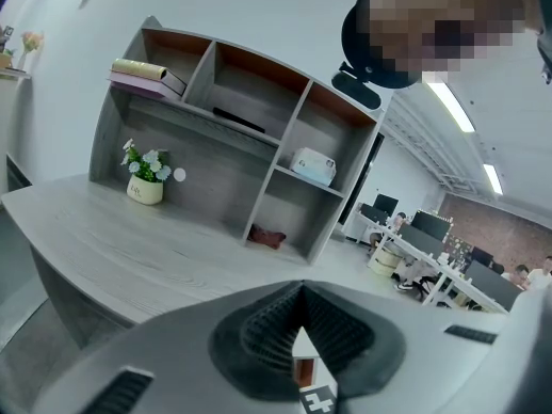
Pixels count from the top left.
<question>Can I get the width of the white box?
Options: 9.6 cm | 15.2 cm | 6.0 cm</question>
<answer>9.6 cm</answer>
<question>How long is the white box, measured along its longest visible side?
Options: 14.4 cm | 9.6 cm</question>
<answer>14.4 cm</answer>
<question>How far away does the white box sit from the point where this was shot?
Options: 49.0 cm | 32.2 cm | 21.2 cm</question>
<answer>49.0 cm</answer>
